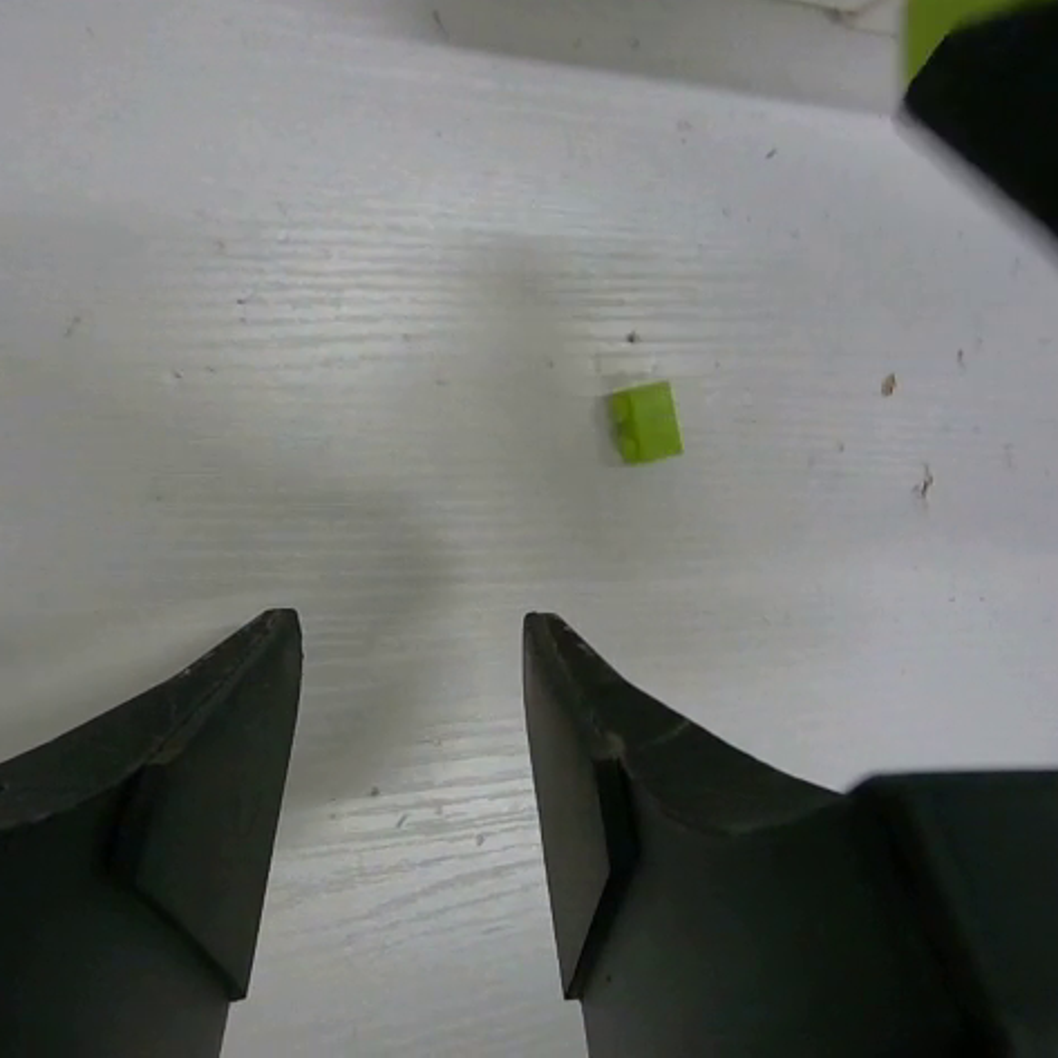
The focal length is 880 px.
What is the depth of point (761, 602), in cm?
19.8
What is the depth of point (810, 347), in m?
0.201
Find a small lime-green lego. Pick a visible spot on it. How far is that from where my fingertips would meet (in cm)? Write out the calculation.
Where the fingertips would meet: pixel (423, 629), depth ≈ 14.9 cm
Small lime-green lego: pixel (643, 410), depth ≈ 17.9 cm
Ahead = object depth − fingertip depth = 17.9 − 14.9 = 3.0 cm
Right of the fingertips ≈ 4.4 cm
Down from the fingertips ≈ -4.1 cm
Straight-line distance = √(ahead² + right² + down²) = √(3.0² + 4.4² + (-4.1)²) = 6.7 cm
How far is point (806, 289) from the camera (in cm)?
20.0
